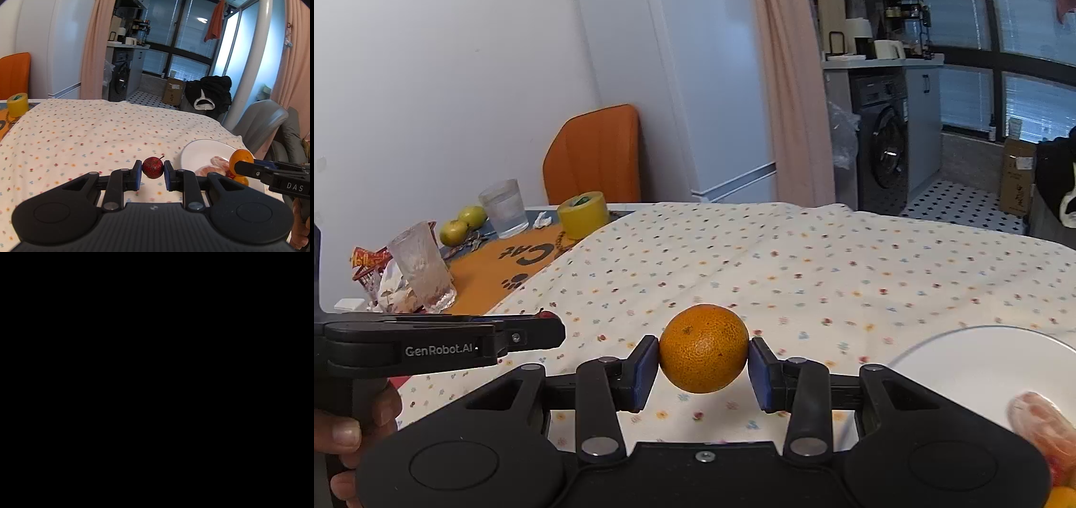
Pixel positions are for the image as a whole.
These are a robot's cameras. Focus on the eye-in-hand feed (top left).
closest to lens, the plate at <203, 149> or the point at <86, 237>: The point at <86, 237>
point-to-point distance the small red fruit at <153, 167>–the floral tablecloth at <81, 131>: 9.8 inches
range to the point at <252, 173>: 5.7 inches
